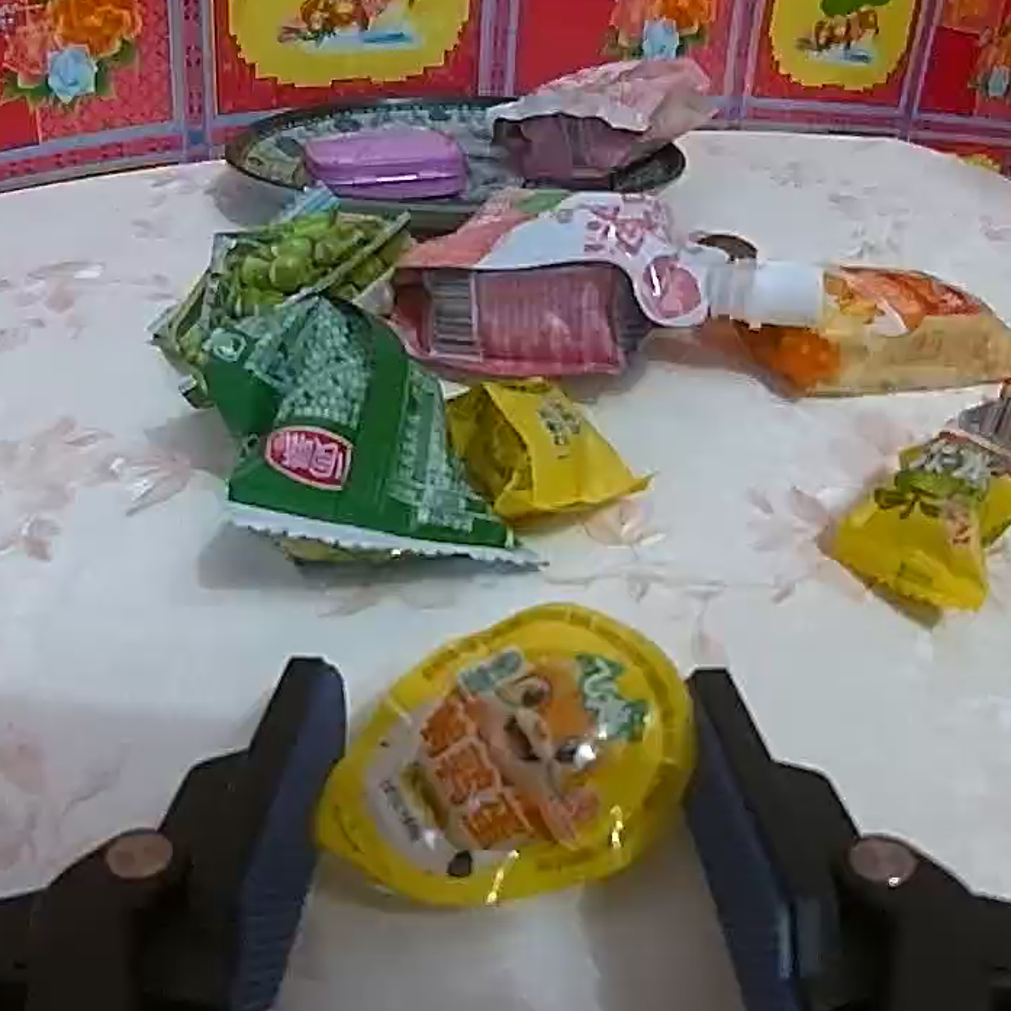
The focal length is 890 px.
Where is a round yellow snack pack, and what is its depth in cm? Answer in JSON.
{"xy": [511, 754], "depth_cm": 10.4}
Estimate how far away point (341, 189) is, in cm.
29.2
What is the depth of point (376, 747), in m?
0.105
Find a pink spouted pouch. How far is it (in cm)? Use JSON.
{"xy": [540, 298], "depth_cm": 19.2}
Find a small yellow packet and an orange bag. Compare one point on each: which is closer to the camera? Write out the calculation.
Small yellow packet: at (540, 450), depth ≈ 16.2 cm
Orange bag: at (902, 327), depth ≈ 21.1 cm
Depths: 16.2 < 21.1
Closer to the camera: small yellow packet
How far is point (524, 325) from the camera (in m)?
0.195
